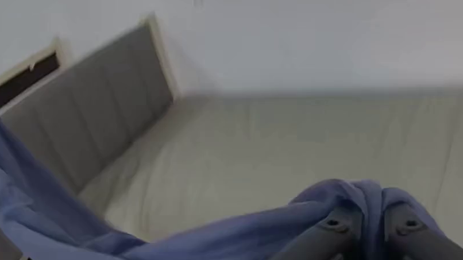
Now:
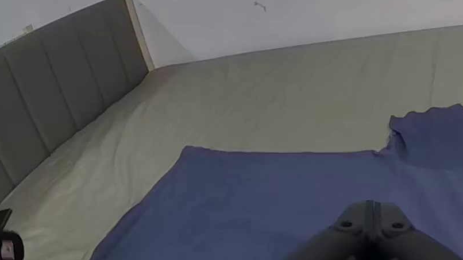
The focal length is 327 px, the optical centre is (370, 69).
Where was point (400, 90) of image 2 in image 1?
[412, 176]
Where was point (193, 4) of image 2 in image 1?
[217, 39]
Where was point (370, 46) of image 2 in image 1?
[391, 105]
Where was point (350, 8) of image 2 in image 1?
[374, 59]
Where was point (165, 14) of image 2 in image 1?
[190, 44]
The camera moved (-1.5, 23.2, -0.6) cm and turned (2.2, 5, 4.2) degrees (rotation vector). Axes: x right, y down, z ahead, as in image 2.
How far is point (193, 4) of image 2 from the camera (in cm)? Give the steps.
Match in image 1: (217, 39)
Lens distortion: too large to triangulate
Depth by eye ≈ 116.8 cm
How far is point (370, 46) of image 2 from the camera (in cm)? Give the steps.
Match in image 1: (391, 105)
Lens distortion: small
Without the rotation = (391, 105) rotated by (-2.2, -5, -4.2) degrees = (366, 117)
Shift in y = 117 − 46 = 71 px
Pixels from centre = 117 − 69 = 48 px
Depth = (focal length × move down − pixels from centre × move ahead) / shift = (327 × 23.2 − 48 × (-0.6)) / 71 = (7586.4 − (-28.8)) / 71 = 7615.2 / 71 = 107.3 cm
